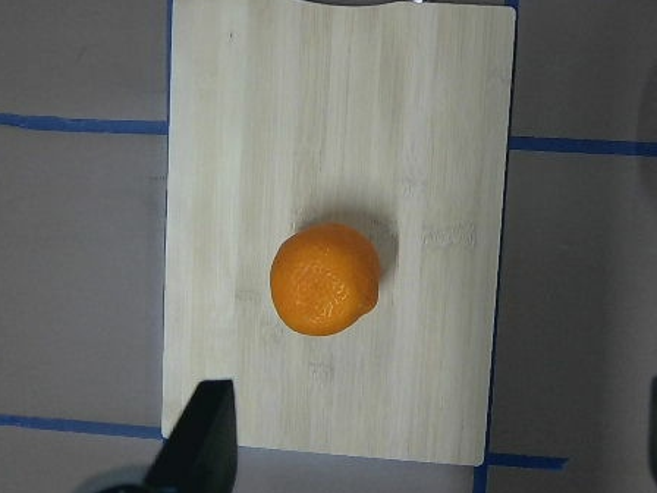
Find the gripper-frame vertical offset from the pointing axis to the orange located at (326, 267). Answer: 43 millimetres down
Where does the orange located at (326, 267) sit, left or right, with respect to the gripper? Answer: left
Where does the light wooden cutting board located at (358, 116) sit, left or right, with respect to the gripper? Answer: left
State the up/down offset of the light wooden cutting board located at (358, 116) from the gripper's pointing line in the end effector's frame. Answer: 46 millimetres up
